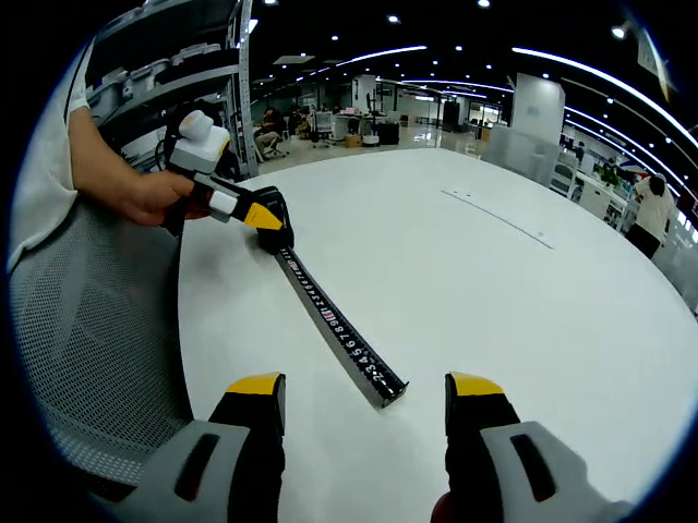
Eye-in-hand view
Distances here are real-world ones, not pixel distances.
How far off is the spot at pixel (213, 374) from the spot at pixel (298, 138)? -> 6093mm
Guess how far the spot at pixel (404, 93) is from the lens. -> 5012mm
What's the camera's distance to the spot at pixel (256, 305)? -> 245mm
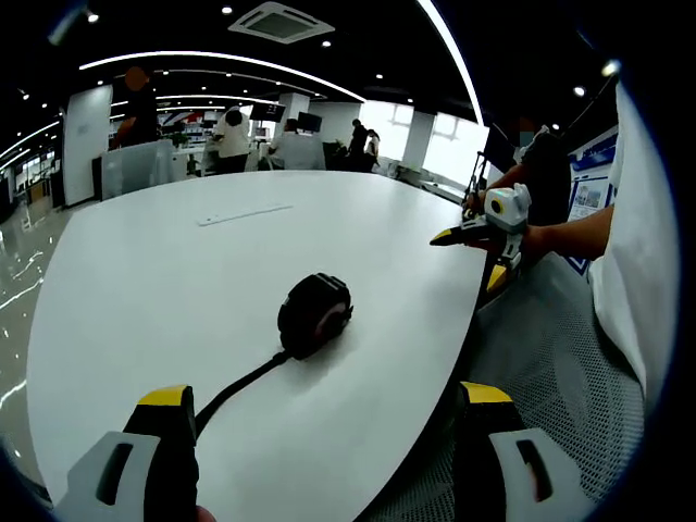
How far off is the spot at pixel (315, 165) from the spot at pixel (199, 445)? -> 2106mm
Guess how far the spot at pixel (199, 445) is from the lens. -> 139mm
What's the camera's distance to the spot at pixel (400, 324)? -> 329mm
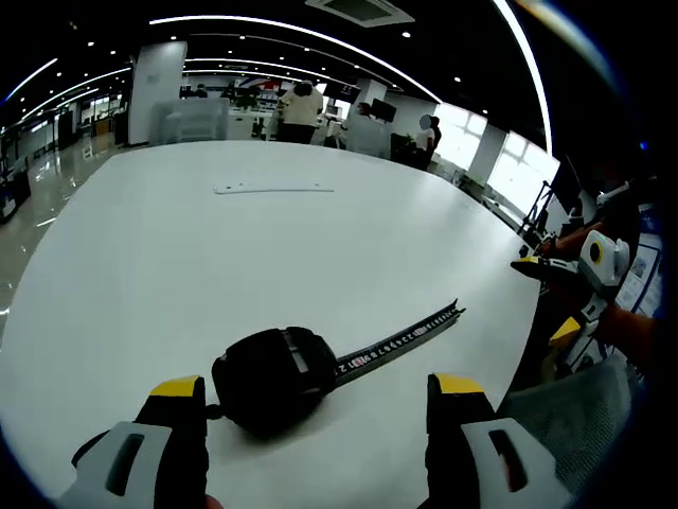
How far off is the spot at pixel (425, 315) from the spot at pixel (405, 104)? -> 7480mm
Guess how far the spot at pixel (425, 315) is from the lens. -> 292mm
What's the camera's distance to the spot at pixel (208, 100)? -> 864mm
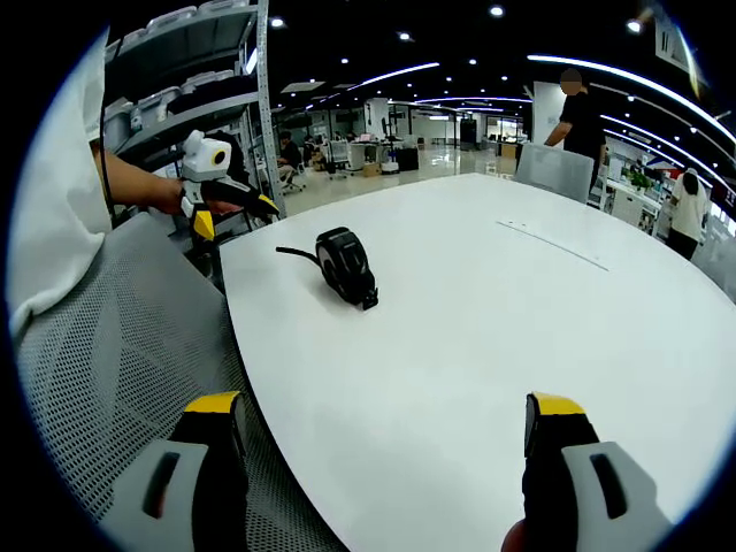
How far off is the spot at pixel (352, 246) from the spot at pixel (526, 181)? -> 1338mm
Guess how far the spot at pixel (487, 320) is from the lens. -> 275mm
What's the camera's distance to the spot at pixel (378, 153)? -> 4574mm
